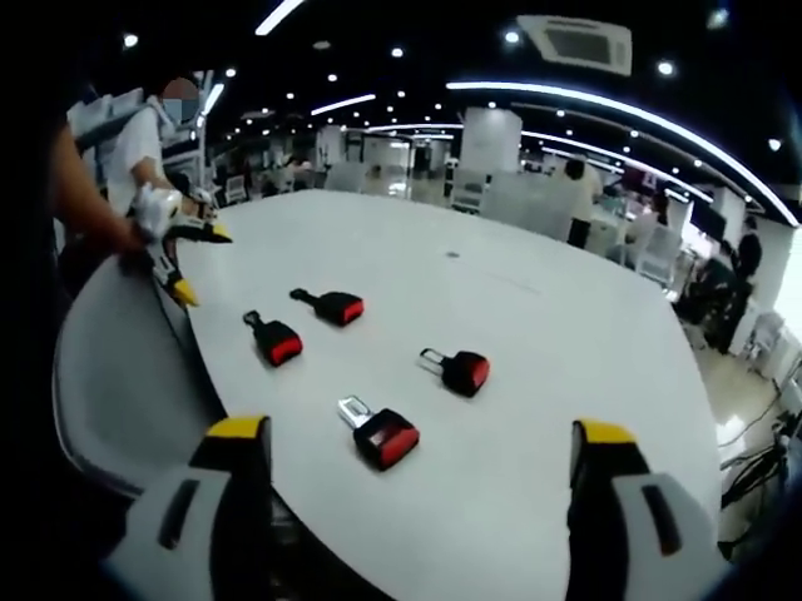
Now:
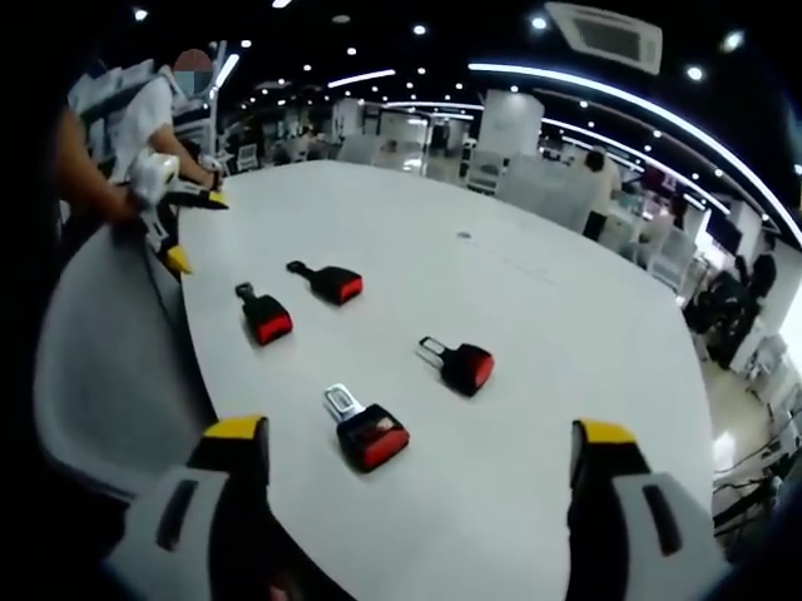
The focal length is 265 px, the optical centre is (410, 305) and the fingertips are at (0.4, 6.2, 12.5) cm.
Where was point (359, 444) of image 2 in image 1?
[375, 444]
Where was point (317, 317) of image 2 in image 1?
[323, 338]
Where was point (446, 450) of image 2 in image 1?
[453, 446]
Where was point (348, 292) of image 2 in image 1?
[351, 314]
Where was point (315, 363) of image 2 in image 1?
[326, 379]
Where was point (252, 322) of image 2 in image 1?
[263, 346]
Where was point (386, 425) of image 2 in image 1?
[398, 425]
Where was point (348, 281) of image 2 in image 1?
[350, 304]
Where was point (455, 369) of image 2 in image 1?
[455, 375]
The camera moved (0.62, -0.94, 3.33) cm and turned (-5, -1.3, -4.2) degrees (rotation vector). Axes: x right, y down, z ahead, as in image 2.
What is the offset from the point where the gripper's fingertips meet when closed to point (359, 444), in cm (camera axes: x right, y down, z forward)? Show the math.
Same point in image 1: (375, 444)
Lens distortion: significant, but it mostly cancels in the depth
Corrected for the turn = (375, 444) rotated by (5, 1.3, 4.2) degrees = (374, 413)
Parallax in y = 413 - 444 = -31 px
Pixels from centre = 413 - 305 = 108 px
Depth = (focal length × move down - pixels from centre × move ahead) / parallax = (265 × (-0.94) - 108 × 3.33) / (-31) = (-249.1 - 359.64) / (-31) = -608.74 / (-31) = 19.6 cm
Right of the camera ≈ -4.2 cm
Down from the camera ≈ 11.5 cm
Offset = (right, down, depth) - fingertips = (-4.2, 11.5, 19.6) - (0.4, 6.2, 12.5) = (-4.6, 5.3, 7.1) cm
Would the fingertips close on that exact spot? no
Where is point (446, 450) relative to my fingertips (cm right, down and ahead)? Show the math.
Same point in image 1: (453, 446)
Lens distortion: significant, but it mostly cancels in the depth
Corrected for the turn = (453, 446) rotated by (5, 1.3, 4.2) degrees = (448, 421)
Parallax in y = 421 - 450 = -29 px
Pixels from centre = 421 - 305 = 116 px
Depth = (focal length × move down - pixels from centre × move ahead) / parallax = (265 × (-0.94) - 116 × 3.33) / (-29) = (-249.1 - 386.28) / (-29) = -635.38 / (-29) = 21.9 cm
Right of the camera ≈ 3.4 cm
Down from the camera ≈ 13.4 cm
Offset = (right, down, depth) - fingertips = (3.4, 13.4, 21.9) - (0.4, 6.2, 12.5) = (3.0, 7.2, 9.4) cm
Would the fingertips close on that exact spot? no
